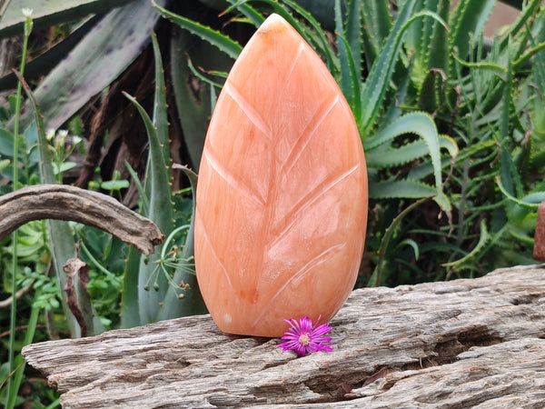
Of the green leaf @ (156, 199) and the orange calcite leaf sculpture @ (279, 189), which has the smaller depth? That would be the orange calcite leaf sculpture.
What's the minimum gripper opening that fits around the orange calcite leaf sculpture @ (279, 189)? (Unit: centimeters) It's about 12.8 centimeters across.
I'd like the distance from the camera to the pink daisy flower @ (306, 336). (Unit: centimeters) Looks like 63.1 centimeters.
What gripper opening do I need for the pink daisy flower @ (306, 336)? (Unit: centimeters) Somewhere near 3.5 centimeters.
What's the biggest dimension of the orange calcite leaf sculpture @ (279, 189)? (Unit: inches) I make the orange calcite leaf sculpture @ (279, 189) about 9.3 inches.
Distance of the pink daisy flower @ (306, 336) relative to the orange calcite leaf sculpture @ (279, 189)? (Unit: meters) I get 0.112 meters.
